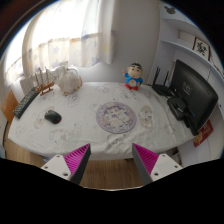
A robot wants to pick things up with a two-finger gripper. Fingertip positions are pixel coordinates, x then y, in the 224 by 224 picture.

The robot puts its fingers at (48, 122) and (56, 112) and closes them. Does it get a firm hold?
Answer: Yes

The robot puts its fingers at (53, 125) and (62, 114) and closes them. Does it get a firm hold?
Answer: No

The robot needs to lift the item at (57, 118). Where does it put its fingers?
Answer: [[50, 123], [59, 113]]

